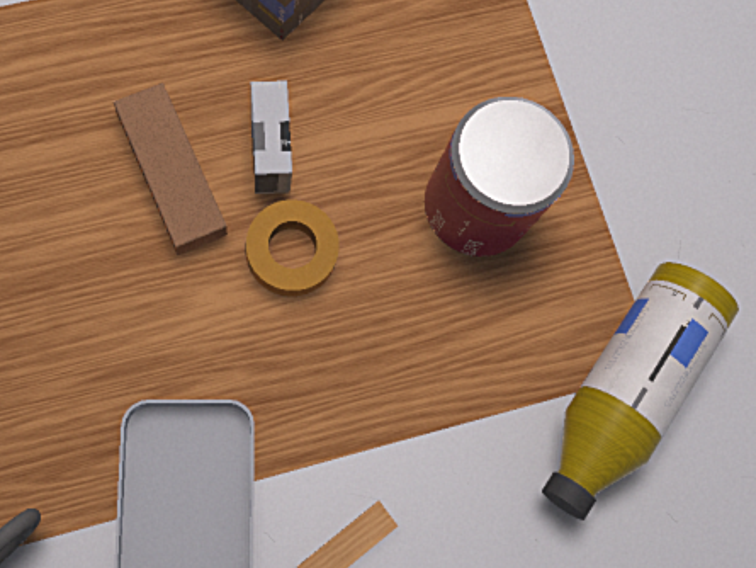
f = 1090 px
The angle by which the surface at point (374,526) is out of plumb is 90°.
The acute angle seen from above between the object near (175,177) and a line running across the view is 65°.
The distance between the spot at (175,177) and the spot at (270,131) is 0.07 meters.
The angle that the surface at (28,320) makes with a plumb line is 90°.
